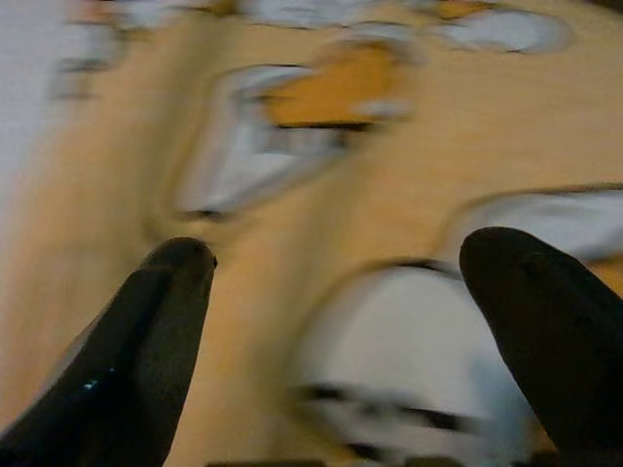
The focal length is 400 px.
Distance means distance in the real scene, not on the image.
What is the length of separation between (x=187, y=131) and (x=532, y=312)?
20.0cm

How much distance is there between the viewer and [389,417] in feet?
0.519

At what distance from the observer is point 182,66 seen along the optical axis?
27.8 cm

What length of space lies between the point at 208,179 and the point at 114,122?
69 millimetres

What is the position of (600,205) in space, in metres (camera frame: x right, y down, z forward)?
(0.178, -0.018, 0.240)

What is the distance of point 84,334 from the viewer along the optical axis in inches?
2.57

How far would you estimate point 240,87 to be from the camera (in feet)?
0.938

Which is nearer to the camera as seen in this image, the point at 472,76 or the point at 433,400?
the point at 433,400

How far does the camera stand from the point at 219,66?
0.305m

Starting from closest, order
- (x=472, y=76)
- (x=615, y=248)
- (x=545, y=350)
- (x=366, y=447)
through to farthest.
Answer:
(x=545, y=350) < (x=366, y=447) < (x=615, y=248) < (x=472, y=76)

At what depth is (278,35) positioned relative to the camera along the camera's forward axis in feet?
1.313

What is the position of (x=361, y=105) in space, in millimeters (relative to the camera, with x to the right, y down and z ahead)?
(37, -90, 274)

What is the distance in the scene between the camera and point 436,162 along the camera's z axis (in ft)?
0.829

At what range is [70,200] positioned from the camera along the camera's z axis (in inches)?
6.70

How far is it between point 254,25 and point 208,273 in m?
0.386

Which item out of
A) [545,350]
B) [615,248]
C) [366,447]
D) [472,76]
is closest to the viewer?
[545,350]

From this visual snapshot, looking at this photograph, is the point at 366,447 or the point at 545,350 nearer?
the point at 545,350

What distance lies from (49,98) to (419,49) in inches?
13.36

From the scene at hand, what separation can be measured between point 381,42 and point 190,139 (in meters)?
0.258

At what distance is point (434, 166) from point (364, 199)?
0.229 feet

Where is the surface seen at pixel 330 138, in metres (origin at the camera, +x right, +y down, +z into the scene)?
(0.013, -0.057, 0.234)

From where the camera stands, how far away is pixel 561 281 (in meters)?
0.072
